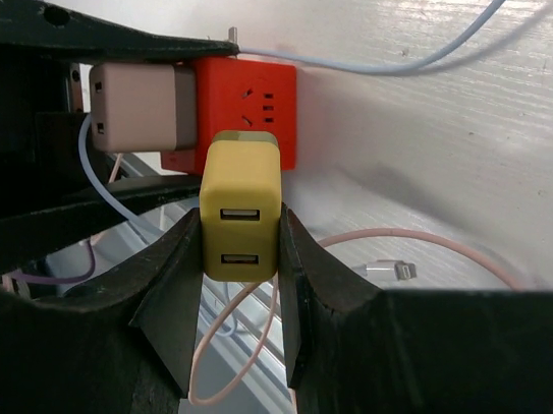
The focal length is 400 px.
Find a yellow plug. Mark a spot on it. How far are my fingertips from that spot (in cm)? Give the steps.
Where the fingertips would meet: pixel (241, 217), depth ≈ 14.9 cm
Yellow plug: pixel (241, 177), depth ≈ 12.8 cm
Forward = object depth - fingertip depth = 12.8 - 14.9 = -2.1 cm
Right of the fingertips ≈ 0.1 cm
Down from the fingertips ≈ -1.5 cm
Distance = sqrt(forward^2 + right^2 + down^2) = sqrt((-2.1)^2 + 0.1^2 + (-1.5)^2) = 2.6 cm
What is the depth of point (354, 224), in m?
0.202
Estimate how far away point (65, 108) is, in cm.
20.0
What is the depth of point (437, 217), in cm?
16.7
